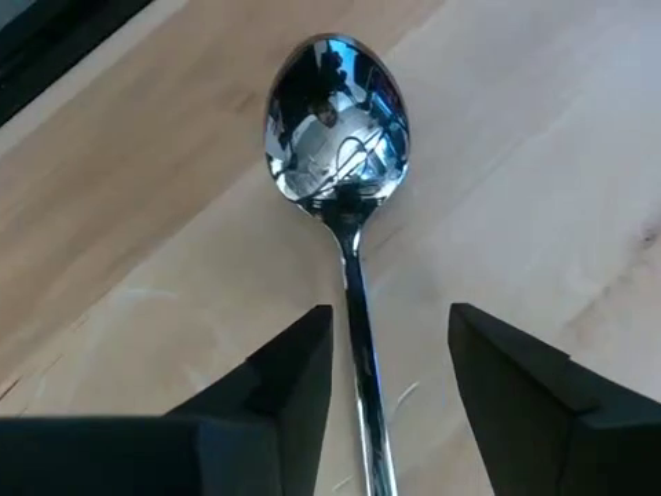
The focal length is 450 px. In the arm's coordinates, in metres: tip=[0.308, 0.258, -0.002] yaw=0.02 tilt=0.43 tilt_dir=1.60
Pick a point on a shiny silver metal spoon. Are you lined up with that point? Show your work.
Shiny silver metal spoon: pixel (336, 123)
Where the gripper would land: (395, 323)
Offset right in the image ≈ -0.015 m
Offset up in the image ≈ 0.048 m
Image right, in the arm's axes = (cos(yaw), sin(yaw)) = (cos(0.02), sin(0.02)) = (1.000, 0.020)
Image up, in the arm's axes = (-sin(yaw), cos(yaw)) = (-0.020, 1.000)
Move = offset right · image right + offset up · image up = -0.015 · (1.000, 0.020) + 0.048 · (-0.020, 1.000) = (-0.016, 0.048) m
Target = tip + move = (0.308, 0.258) + (-0.016, 0.048) = (0.292, 0.306) m
Distance to move = √((-0.016)² + 0.048²) = 0.051 m
Lined up (within 0.02 m)? 0.051 ≥ 0.02, so no
